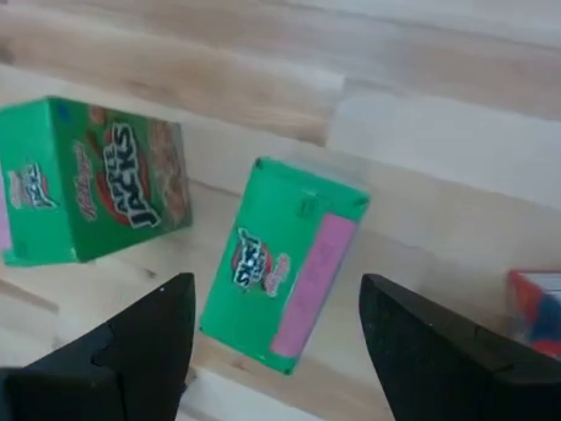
[INFO] the green box at pixel 302,210 depth from viewpoint: 13.6cm
[INFO] the green box at pixel 302,210 breadth: 4.0cm
[INFO] the green box at pixel 302,210 longest visible dimension: 7.1cm
